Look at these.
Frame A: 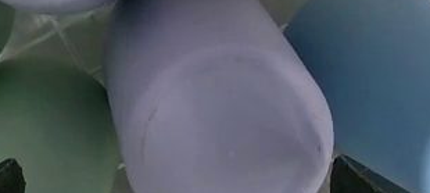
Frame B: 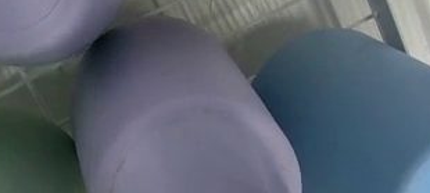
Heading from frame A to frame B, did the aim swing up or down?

Up

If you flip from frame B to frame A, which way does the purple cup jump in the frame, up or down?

Up

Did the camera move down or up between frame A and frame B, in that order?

Up

